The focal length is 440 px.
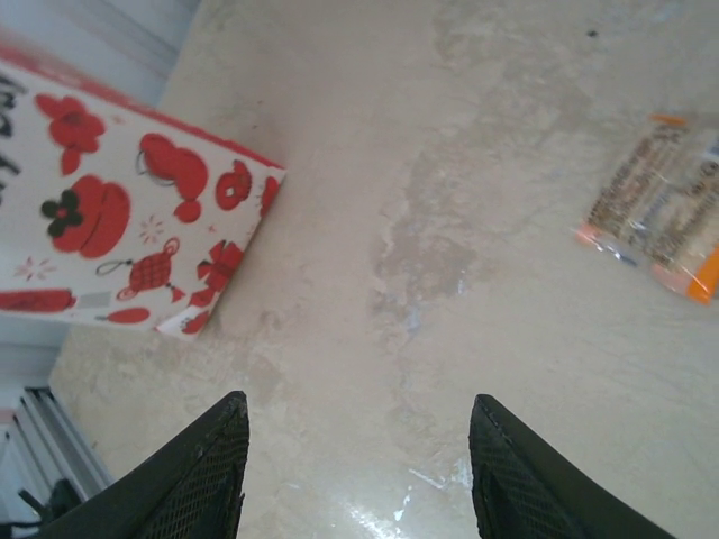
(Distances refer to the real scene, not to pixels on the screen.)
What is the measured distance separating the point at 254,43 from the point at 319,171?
0.800 ft

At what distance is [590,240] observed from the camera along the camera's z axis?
0.880ft

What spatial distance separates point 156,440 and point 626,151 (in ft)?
1.65

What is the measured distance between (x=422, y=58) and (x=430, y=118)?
0.205ft

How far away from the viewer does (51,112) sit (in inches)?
10.66

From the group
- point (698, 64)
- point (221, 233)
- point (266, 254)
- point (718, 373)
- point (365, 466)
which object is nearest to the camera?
point (718, 373)

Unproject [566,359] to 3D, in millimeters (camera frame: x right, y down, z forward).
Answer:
(125, 56, 263)

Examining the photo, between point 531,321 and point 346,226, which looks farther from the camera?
point 346,226

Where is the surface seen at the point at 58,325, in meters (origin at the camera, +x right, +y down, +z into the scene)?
(-0.484, 0.095, 0.713)

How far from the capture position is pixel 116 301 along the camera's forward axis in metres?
0.36

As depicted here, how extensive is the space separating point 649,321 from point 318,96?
0.36 m

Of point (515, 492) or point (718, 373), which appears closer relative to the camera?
point (515, 492)

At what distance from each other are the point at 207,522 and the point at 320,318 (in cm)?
30.2

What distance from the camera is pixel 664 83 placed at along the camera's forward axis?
0.27 meters

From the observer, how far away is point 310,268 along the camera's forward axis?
40.1cm

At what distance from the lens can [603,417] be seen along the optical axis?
9.62 inches

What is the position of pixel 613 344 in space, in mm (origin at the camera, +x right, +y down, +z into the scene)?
(146, 44, 250)

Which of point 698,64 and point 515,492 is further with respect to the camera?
point 698,64

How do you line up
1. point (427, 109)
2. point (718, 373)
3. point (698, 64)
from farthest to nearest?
point (427, 109)
point (698, 64)
point (718, 373)

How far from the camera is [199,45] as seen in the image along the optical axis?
634 millimetres

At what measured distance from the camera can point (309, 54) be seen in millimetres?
479

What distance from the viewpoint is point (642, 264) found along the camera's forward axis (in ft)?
0.80

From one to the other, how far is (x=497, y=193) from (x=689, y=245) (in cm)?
12.1
